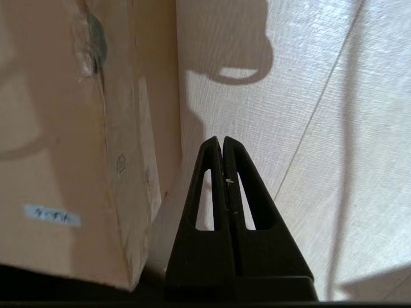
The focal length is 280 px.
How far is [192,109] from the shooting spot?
27.5cm

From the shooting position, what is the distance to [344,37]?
21.4 centimetres

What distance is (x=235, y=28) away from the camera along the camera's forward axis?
0.740 ft

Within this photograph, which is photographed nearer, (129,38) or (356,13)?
(129,38)

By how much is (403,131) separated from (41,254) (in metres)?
0.317

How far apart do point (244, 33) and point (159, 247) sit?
0.322 meters

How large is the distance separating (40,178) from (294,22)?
20.9 cm

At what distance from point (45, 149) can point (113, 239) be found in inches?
2.90

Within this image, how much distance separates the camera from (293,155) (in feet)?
0.932

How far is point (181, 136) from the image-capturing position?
0.295m

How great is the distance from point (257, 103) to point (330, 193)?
0.133 m

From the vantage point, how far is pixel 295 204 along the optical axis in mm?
321

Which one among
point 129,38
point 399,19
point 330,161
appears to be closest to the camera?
point 129,38

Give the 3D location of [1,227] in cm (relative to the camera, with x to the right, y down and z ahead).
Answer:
(-14.5, 5.2, 19.0)

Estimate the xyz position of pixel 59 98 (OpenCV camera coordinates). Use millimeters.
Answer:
(-67, -26, 125)

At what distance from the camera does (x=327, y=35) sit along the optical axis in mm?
216

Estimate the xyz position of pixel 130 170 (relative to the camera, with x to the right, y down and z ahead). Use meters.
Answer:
(-0.045, 0.010, 0.163)

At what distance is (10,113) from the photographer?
13.6cm

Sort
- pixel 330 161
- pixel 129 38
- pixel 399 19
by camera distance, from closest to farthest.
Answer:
1. pixel 129 38
2. pixel 399 19
3. pixel 330 161

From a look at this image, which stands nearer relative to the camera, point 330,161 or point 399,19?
point 399,19

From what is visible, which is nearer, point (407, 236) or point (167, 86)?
point (167, 86)

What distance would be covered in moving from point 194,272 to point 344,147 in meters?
0.243

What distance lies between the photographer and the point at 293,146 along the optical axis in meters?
0.278
